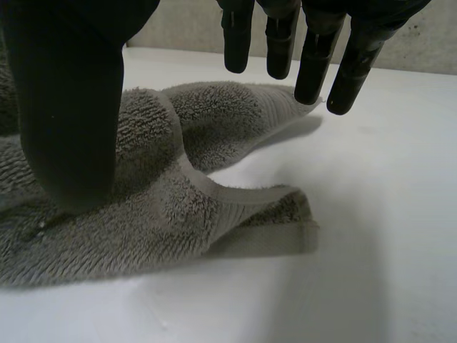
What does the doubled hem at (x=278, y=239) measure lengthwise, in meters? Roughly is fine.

0.07 m

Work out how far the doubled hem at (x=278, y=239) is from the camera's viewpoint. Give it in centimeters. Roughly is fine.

19 cm

